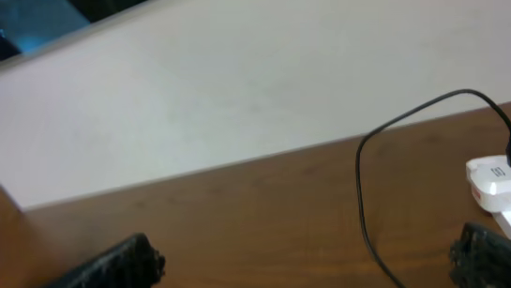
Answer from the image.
Does the white adapter seen at column 507, row 188 lie on the left-hand or right-hand side of the gripper? right
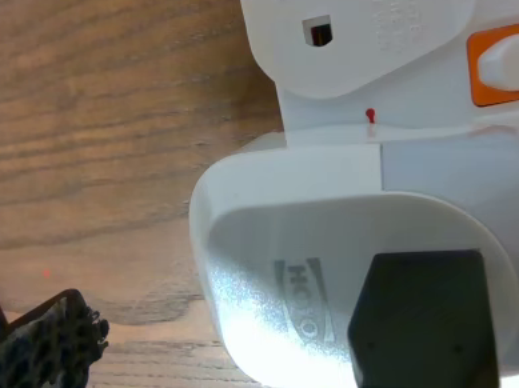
Does the white adapter seen at column 411, row 8 lie on the left-hand or right-hand side of the gripper? right
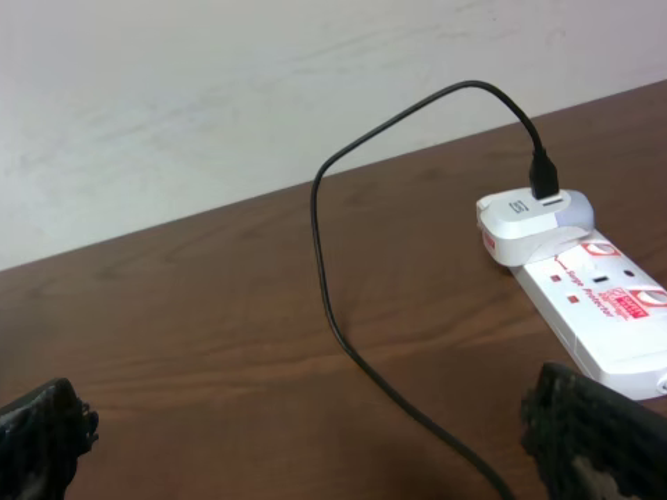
Does the white adapter seen at column 531, row 228 lie on the left-hand or right-hand side of the gripper? right
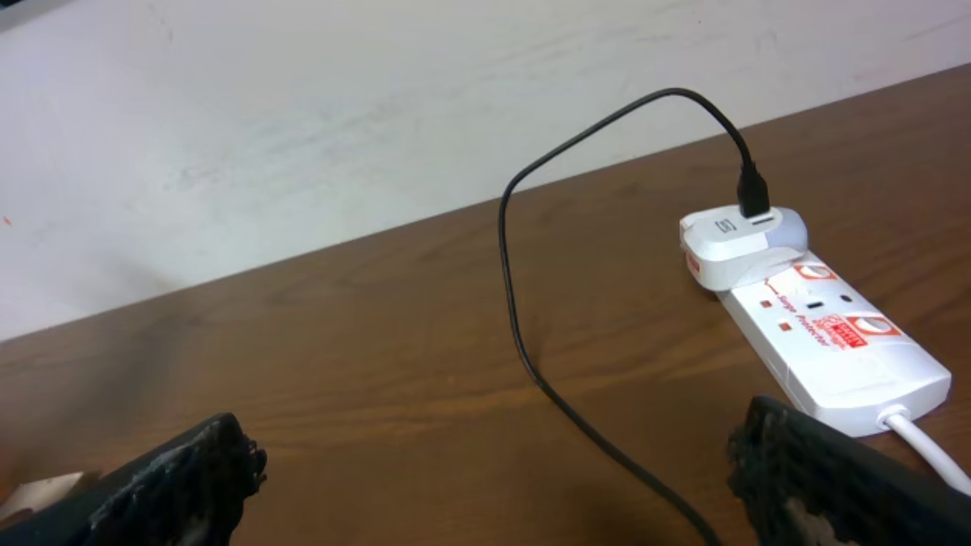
Does the white adapter seen at column 739, row 249 lie on the left-hand or right-hand side of the gripper? right
